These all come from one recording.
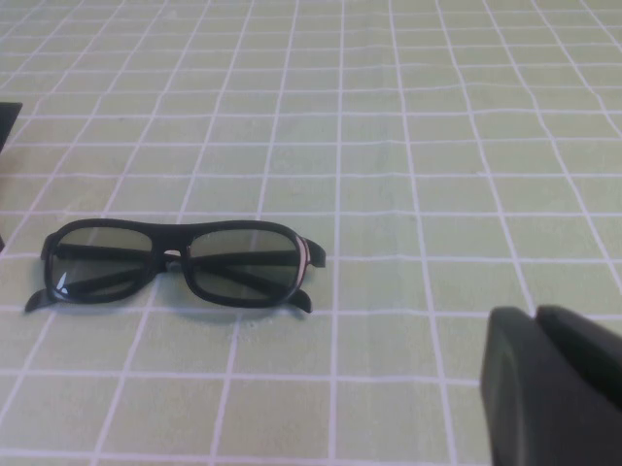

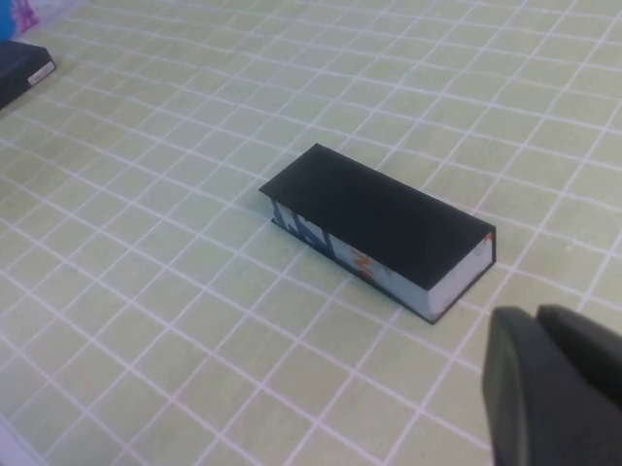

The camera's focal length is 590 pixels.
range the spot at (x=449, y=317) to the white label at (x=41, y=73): 590 millimetres
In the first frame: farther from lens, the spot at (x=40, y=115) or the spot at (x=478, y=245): the spot at (x=40, y=115)
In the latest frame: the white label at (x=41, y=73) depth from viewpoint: 718 millimetres
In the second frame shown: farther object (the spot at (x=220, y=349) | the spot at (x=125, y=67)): the spot at (x=125, y=67)
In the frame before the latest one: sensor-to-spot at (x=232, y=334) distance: 292 millimetres
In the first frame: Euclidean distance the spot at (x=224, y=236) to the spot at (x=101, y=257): 68 millimetres
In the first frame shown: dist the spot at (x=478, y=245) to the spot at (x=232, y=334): 149 millimetres
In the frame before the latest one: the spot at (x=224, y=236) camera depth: 324 millimetres
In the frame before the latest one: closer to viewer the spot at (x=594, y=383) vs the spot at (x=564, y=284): the spot at (x=594, y=383)
